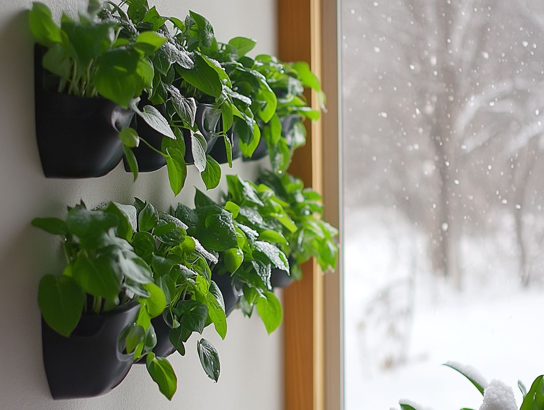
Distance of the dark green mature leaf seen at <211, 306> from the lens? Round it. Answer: Roughly 46 inches
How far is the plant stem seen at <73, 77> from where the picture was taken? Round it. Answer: Roughly 40 inches
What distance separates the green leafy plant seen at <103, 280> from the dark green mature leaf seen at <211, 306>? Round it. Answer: Roughly 9 inches
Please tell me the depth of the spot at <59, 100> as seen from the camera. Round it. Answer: Roughly 40 inches
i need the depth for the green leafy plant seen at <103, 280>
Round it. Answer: Roughly 38 inches
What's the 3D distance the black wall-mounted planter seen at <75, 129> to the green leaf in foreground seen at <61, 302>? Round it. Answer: Roughly 9 inches
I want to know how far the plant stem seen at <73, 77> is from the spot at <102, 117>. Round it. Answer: Roughly 3 inches
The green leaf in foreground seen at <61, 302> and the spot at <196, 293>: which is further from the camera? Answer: The spot at <196, 293>
